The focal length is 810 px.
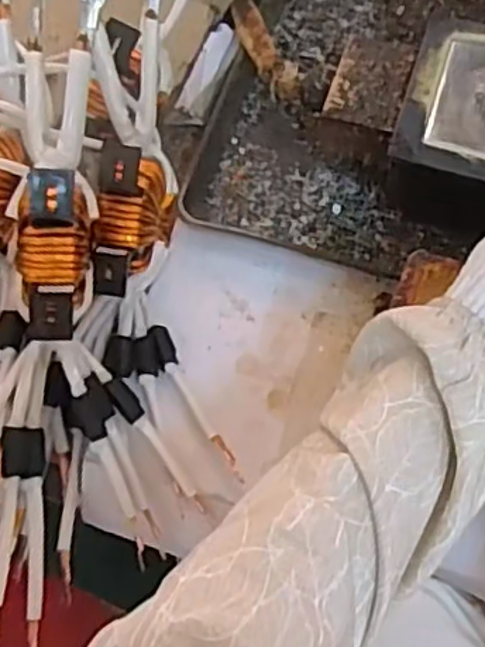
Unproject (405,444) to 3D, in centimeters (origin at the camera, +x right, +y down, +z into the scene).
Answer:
(7.3, 5.3, 35.8)

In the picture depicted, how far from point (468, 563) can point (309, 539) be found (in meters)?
0.222

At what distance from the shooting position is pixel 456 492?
363mm

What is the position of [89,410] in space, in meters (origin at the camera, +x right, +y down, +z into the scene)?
(-0.094, 0.054, 0.520)

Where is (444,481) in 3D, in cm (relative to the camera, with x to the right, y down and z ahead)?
(9.3, 7.2, 36.8)

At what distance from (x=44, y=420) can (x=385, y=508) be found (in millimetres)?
288

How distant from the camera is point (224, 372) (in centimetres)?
57.8

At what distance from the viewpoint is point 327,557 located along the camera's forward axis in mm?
325

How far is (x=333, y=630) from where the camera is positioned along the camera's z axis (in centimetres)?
31.6

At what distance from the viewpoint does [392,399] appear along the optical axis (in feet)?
1.209

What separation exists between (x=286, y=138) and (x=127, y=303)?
0.195 m

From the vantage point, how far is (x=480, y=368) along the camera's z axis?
362mm

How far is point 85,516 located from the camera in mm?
577

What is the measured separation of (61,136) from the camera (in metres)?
0.539

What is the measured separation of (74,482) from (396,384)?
27.9cm

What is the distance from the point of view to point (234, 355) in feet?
1.913
